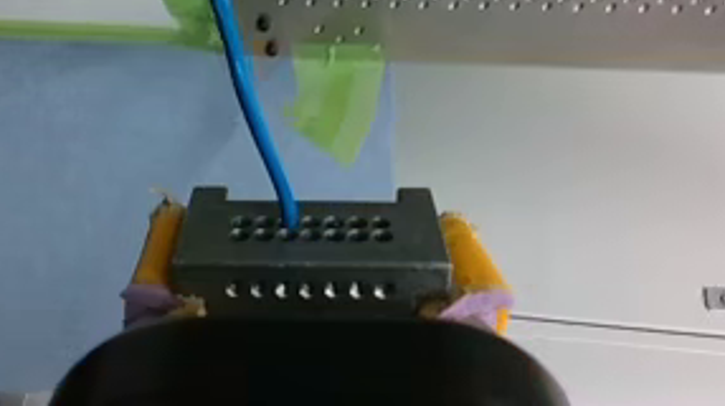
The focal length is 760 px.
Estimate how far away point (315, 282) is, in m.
0.112
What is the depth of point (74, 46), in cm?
73.0
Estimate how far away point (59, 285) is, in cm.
88.5
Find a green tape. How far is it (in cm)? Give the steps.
Pixel: (338, 69)
Edges: (327, 151), (341, 45)
Size in pixels = √((341 - 327)² + (151 - 45)²) = 107 px
Real size ≈ 8.2 cm
Depth = focal length × real size / size in pixels = 760 × 8.2 / 107 = 58.2 cm
